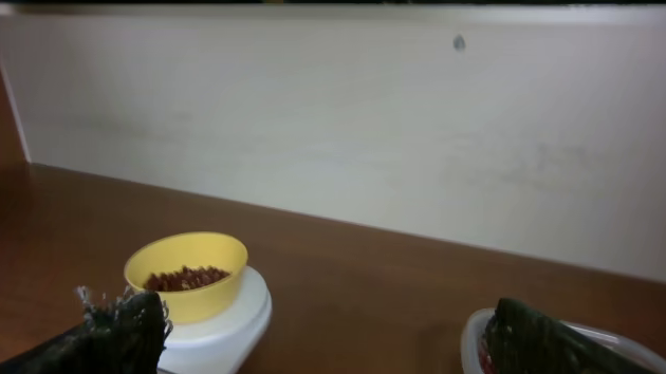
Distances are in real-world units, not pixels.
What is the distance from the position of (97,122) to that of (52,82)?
151mm

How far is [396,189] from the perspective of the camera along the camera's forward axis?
0.629 meters

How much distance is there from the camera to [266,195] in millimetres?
717

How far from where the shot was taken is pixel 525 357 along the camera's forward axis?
0.262 ft

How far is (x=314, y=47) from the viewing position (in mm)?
600

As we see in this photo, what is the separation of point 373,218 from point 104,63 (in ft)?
2.220

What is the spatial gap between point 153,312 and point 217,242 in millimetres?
338

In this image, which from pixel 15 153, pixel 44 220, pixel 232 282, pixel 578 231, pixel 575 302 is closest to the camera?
pixel 232 282

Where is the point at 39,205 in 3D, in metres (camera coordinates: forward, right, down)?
(0.665, -0.577, 0.036)

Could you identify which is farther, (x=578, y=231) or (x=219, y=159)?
(x=219, y=159)

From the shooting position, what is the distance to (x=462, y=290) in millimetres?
488

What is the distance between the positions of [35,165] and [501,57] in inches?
43.96

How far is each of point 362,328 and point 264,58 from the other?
0.492 m

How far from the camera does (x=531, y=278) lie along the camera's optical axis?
0.527 meters

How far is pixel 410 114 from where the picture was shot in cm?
58.5

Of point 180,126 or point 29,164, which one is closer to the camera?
point 180,126

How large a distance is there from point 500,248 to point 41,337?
65.3cm

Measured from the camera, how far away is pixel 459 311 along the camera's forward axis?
0.441 metres

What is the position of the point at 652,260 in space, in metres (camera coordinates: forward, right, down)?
(0.539, 0.504, 0.116)

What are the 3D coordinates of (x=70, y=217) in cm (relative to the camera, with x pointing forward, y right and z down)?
(62.3, -48.4, 5.5)

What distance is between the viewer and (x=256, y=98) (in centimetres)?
66.1

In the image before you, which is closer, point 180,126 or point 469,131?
point 469,131

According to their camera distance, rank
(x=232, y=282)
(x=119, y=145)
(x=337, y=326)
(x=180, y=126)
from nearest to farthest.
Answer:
(x=232, y=282) → (x=337, y=326) → (x=180, y=126) → (x=119, y=145)
